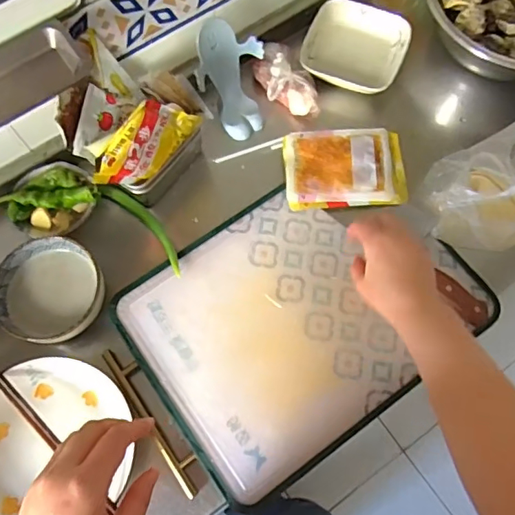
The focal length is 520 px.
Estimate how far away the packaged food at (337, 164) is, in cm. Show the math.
Opposite edges: (285, 174), (404, 167)
Physical size ≈ 15.9 cm
Size in pixels = √((404 − 285)² + (174 − 167)²) = 119 px
Distance from the camera = focal length × physical size / size in pixels = 520 × 15.9 / 119 = 69.5 cm
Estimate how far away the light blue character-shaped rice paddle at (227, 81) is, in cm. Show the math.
Opposite edges: (229, 24), (227, 134)
Physical size ≈ 14.7 cm
Size in pixels = √((229 − 227)² + (134 − 24)²) = 110 px
Distance from the camera = focal length × physical size / size in pixels = 520 × 14.7 / 110 = 69.5 cm
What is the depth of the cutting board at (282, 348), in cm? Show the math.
Opposite edges: (176, 424), (449, 245)
Physical size ≈ 40.2 cm
Size in pixels = √((449 − 176)² + (424 − 245)²) = 326 px
Distance from the camera = focal length × physical size / size in pixels = 520 × 40.2 / 326 = 64.1 cm
